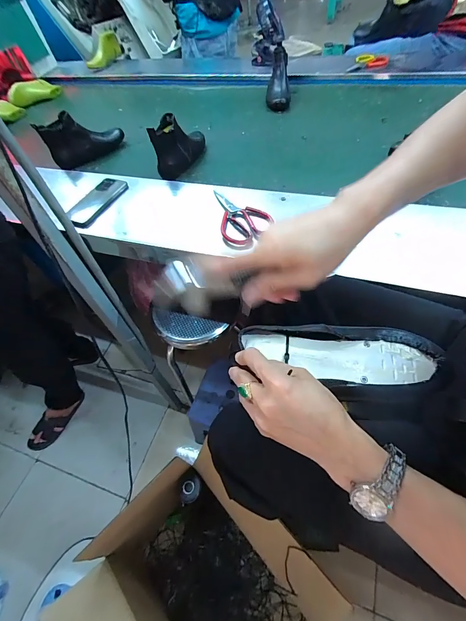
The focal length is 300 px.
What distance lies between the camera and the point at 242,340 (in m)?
0.347

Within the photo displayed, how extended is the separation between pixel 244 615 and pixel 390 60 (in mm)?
1895

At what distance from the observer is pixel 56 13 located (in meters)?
1.686

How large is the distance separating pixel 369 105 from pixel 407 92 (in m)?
0.170

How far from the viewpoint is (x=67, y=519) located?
1037 millimetres

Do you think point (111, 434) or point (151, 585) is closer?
point (151, 585)

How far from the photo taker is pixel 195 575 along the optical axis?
0.890m

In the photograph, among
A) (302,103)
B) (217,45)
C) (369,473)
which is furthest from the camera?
(217,45)

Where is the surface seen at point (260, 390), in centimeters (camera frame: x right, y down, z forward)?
(2.5, 7.0, 26.6)

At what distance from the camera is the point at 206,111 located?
1.076 m

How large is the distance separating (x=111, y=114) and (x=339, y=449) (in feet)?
5.837

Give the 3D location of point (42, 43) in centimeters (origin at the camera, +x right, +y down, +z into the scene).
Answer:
(-94.3, -132.8, 144.0)

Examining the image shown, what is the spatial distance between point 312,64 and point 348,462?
1457 mm

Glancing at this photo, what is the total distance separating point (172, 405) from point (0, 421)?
708mm

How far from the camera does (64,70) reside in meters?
1.547

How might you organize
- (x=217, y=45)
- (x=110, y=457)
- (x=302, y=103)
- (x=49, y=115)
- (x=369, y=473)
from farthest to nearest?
1. (x=217, y=45)
2. (x=49, y=115)
3. (x=110, y=457)
4. (x=302, y=103)
5. (x=369, y=473)

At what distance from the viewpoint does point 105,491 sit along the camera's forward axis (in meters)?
1.073

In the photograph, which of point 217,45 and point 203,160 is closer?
point 203,160

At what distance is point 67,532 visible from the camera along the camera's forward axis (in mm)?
1015

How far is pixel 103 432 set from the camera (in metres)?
1.182

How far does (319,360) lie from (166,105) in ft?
4.955

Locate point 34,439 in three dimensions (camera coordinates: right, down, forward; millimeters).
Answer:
(-756, 490, 1172)

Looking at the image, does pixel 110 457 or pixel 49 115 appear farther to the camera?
pixel 49 115
